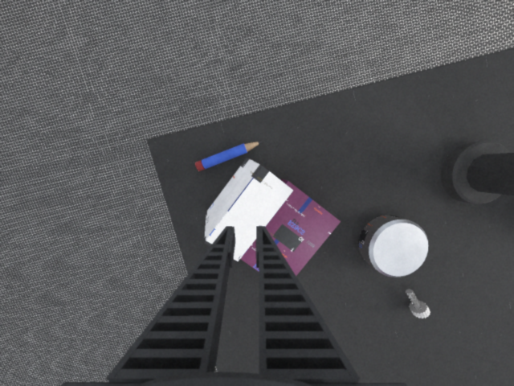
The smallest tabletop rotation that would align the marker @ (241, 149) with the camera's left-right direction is 21 deg.
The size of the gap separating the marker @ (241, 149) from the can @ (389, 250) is 200 millimetres.
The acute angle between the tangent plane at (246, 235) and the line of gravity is 76 deg.
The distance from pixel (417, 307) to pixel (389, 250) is 123 millimetres.
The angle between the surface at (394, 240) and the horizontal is 0 deg.
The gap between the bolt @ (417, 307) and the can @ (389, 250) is 43 millimetres.
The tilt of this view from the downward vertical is 7 deg.
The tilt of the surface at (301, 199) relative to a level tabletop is 0 deg.
